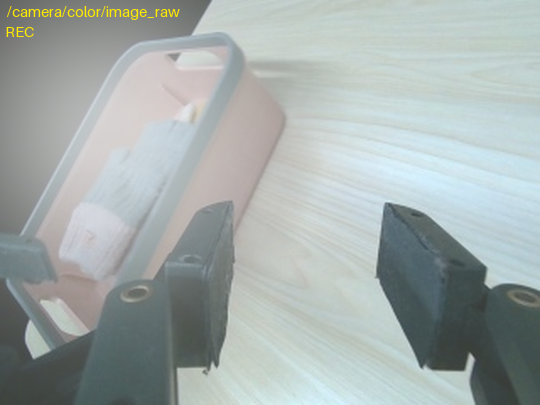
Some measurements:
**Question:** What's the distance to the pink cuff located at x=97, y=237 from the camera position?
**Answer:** 30.1 cm

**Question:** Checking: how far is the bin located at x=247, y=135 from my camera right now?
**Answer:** 30.2 cm

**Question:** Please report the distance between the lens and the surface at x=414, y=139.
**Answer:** 26.0 cm

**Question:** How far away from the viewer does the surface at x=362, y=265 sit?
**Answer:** 24.7 cm

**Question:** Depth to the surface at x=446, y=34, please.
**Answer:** 27.5 cm

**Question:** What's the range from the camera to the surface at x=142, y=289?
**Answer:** 7.3 cm

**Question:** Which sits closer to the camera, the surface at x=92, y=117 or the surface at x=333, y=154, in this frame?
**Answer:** The surface at x=333, y=154

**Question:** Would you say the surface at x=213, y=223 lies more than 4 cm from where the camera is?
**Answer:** Yep

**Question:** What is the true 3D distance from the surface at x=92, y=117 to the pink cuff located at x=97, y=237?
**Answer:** 15.0 cm

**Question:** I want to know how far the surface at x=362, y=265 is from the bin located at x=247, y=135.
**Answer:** 13.8 cm

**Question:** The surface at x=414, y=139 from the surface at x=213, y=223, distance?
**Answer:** 21.2 cm

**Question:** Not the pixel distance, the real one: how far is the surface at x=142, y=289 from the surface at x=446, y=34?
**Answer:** 29.4 cm

